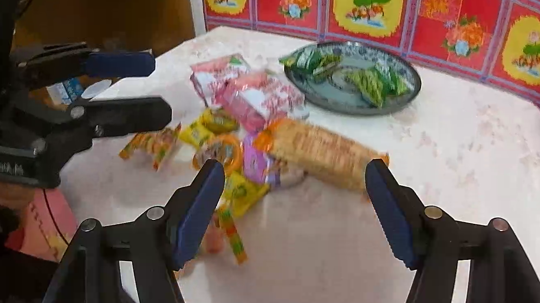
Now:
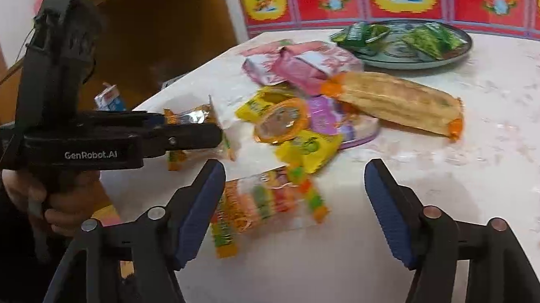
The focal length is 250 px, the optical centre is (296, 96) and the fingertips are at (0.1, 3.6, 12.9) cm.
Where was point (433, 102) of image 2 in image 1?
[357, 166]
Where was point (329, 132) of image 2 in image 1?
[257, 179]
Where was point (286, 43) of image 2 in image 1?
[235, 61]
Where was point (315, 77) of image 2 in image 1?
[254, 116]
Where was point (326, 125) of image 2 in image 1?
[256, 170]
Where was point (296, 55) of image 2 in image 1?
[238, 90]
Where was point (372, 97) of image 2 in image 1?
[299, 156]
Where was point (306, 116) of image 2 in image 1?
[240, 156]
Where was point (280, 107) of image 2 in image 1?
[219, 140]
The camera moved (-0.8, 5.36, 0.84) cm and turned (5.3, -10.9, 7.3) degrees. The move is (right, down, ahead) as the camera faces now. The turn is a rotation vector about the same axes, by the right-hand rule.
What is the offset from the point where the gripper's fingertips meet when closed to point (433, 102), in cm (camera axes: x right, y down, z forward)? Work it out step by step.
In image 1: (357, 166)
Lens distortion: noticeable, but triangulation still works here
Without the rotation = (357, 166) rotated by (-5.3, 10.9, -7.3) degrees = (424, 185)
Shift in y = 185 - 102 = 83 px
Pixels from centre = 185 - 96 = 89 px
Depth = (focal length * move down - pixels from centre * move ahead) / shift = (250 * 5.36 - 89 * 0.84) / 83 = (1340 - 74.76) / 83 = 1265.24 / 83 = 15.2 cm
Right of the camera: about 9.2 cm
Down from the camera: about 0.4 cm
Offset = (right, down, depth) - fingertips = (9.2, 0.4, 15.2) - (0.1, 3.6, 12.9) = (9.1, -3.2, 2.3) cm
Would the fingertips close on that exact spot? no
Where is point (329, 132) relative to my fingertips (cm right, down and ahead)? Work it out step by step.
In image 1: (257, 179)
Lens distortion: small
Without the rotation = (257, 179) rotated by (-5.3, 10.9, -7.3) degrees = (317, 206)
Shift in y = 206 - 132 = 74 px
Pixels from centre = 206 - 96 = 110 px
Depth = (focal length * move down - pixels from centre * move ahead) / shift = (250 * 5.36 - 110 * 0.84) / 74 = (1340 - 92.4) / 74 = 1247.6 / 74 = 16.9 cm
Right of the camera = (x - centre x) * depth / focal length = (329 - 296) * 16.9 / 250 = 2.2 cm
Down from the camera = (y - centre y) * depth / focal length = (132 - 96) * 16.9 / 250 = 2.4 cm
Offset = (right, down, depth) - fingertips = (2.2, 2.4, 16.9) - (0.1, 3.6, 12.9) = (2.1, -1.2, 4.0) cm
Would the fingertips close on that exact spot? no
